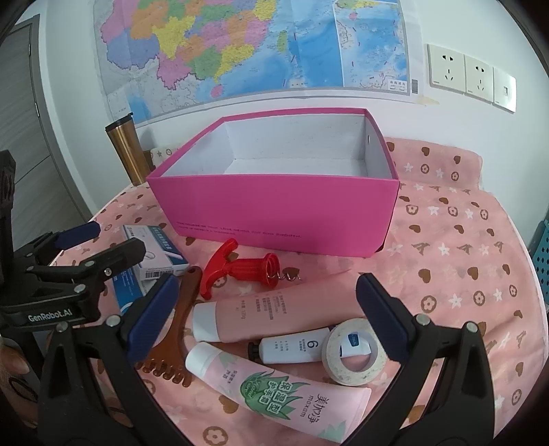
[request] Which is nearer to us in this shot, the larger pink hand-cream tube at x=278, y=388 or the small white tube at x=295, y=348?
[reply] the larger pink hand-cream tube
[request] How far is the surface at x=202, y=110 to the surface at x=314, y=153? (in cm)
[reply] approx. 29.1 centimetres
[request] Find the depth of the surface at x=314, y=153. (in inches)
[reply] approx. 15.8 inches
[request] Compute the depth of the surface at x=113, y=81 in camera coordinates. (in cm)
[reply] approx. 46.6 centimetres
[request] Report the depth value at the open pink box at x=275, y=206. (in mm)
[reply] approx. 207 millimetres
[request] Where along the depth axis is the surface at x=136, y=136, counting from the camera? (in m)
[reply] approx. 0.461 metres
